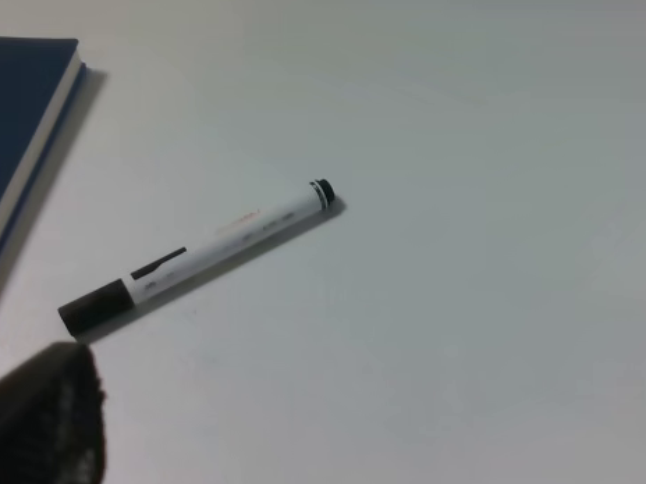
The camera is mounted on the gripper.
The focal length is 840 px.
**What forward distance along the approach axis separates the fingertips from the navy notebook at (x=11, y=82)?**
0.363 meters

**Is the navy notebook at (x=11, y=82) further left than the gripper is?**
yes

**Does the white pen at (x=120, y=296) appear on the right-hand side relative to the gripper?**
no

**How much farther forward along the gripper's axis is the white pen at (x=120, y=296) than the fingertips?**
0.251 meters

